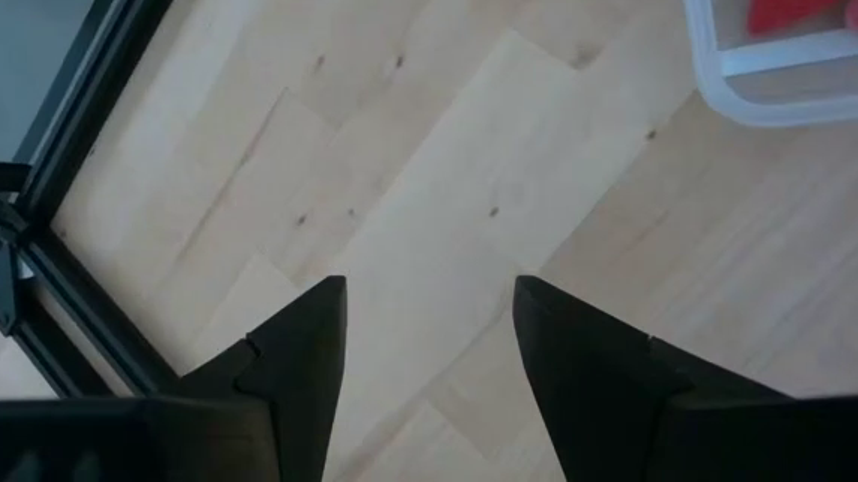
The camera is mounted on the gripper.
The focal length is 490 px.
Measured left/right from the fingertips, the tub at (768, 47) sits 16 centimetres to the right.
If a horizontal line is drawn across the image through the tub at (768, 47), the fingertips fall below it.
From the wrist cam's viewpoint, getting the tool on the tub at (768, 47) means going up.
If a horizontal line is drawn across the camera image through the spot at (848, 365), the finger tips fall above it.
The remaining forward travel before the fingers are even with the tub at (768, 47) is 13 centimetres.
